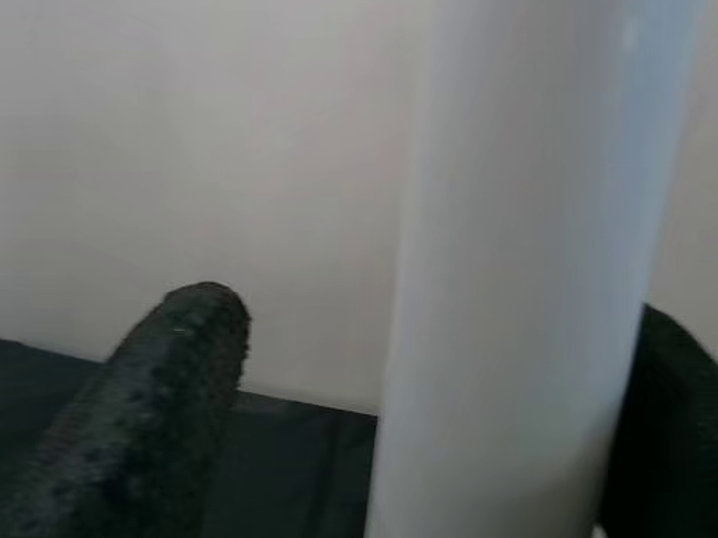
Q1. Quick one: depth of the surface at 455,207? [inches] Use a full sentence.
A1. Looking through the camera, the surface at 455,207 is about 2.6 in away.

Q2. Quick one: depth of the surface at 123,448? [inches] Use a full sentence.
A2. Looking through the camera, the surface at 123,448 is about 2.2 in away.

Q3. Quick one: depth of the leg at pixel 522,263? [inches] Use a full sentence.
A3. Looking through the camera, the leg at pixel 522,263 is about 2.5 in away.

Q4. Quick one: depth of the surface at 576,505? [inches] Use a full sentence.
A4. Looking through the camera, the surface at 576,505 is about 2.9 in away.

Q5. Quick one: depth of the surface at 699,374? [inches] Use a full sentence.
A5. Looking through the camera, the surface at 699,374 is about 2.8 in away.

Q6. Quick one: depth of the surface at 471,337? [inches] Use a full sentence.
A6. Looking through the camera, the surface at 471,337 is about 2.6 in away.

